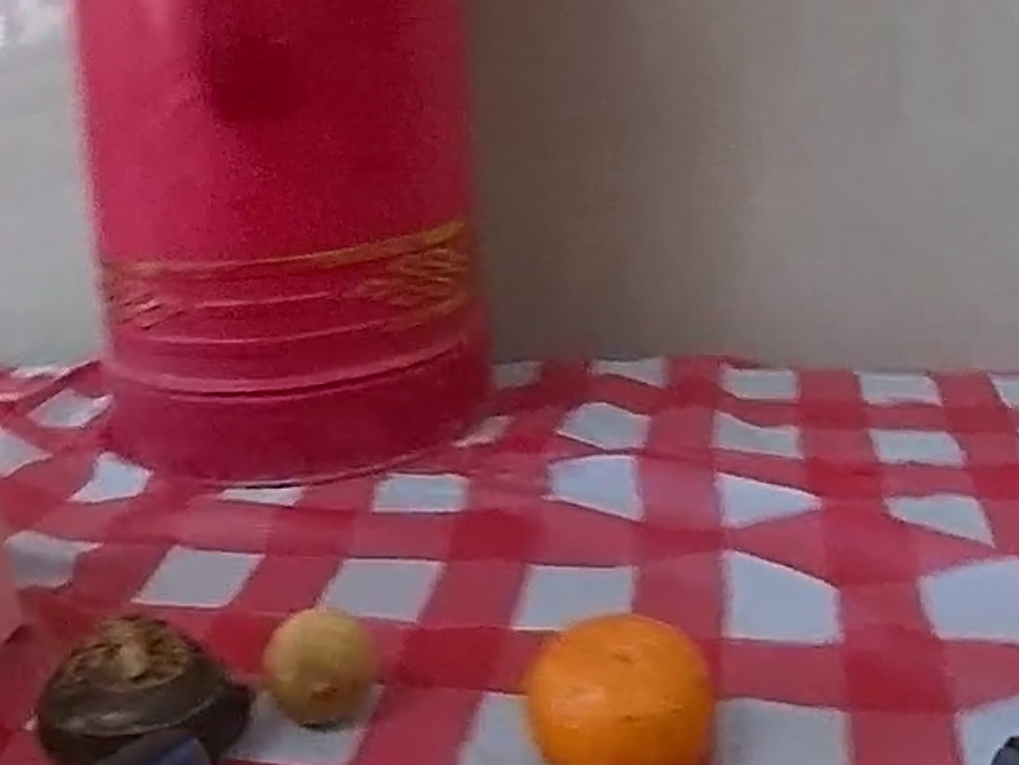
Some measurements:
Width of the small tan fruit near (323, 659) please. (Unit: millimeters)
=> 25 mm
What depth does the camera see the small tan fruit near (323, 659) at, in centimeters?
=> 26.3 cm
